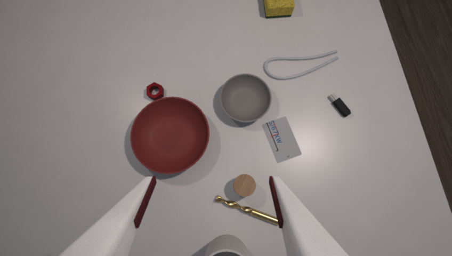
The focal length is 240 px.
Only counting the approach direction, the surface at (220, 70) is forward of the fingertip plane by 41.5 cm.
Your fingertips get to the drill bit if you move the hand 5.1 cm to the right, 24.9 cm down and 21.4 cm forward.
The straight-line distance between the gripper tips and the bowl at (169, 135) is 36.2 cm.
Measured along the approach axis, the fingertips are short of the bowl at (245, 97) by 36.8 cm.
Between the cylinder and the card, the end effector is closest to the cylinder.
